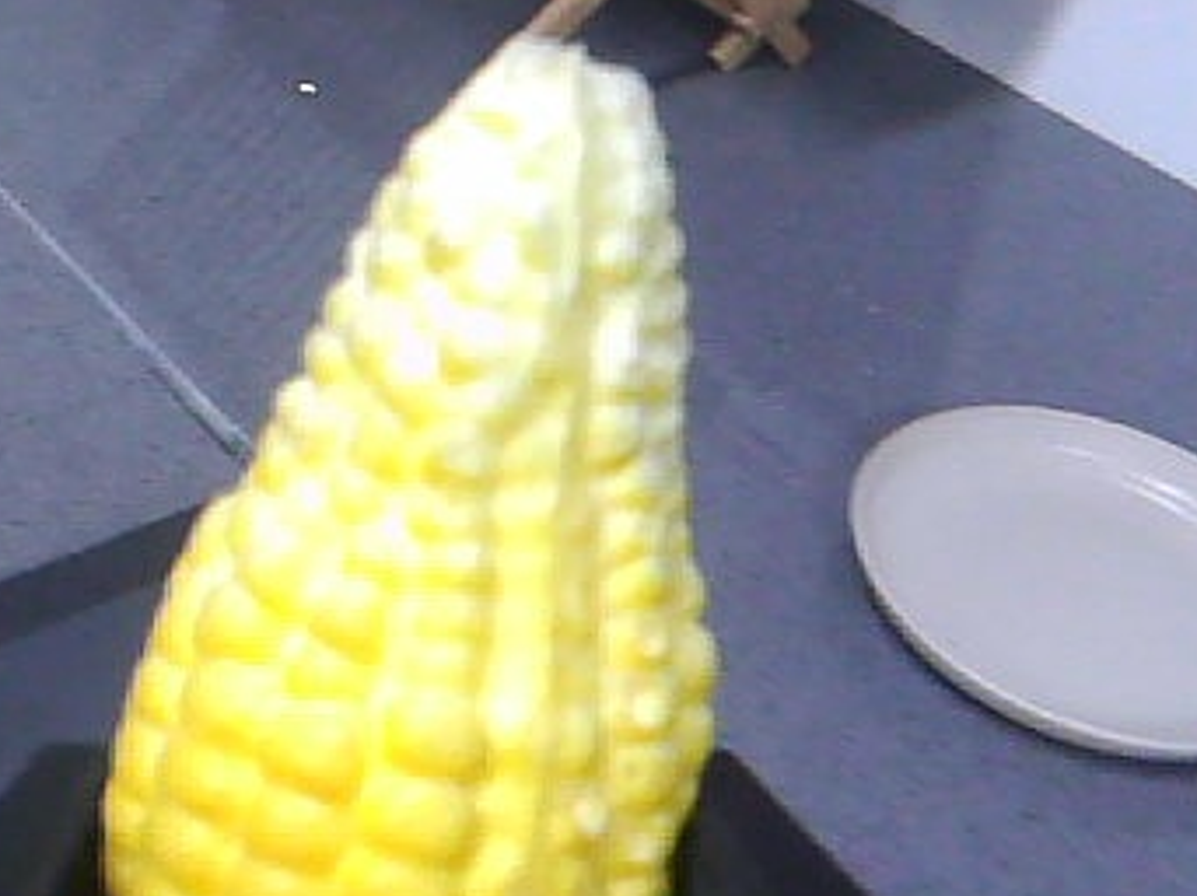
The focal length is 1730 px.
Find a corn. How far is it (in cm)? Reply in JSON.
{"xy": [411, 750], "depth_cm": 9.2}
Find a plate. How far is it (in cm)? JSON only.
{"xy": [1079, 568], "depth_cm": 76.4}
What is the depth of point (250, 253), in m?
0.882
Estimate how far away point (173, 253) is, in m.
0.877
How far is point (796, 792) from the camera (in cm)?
65.3
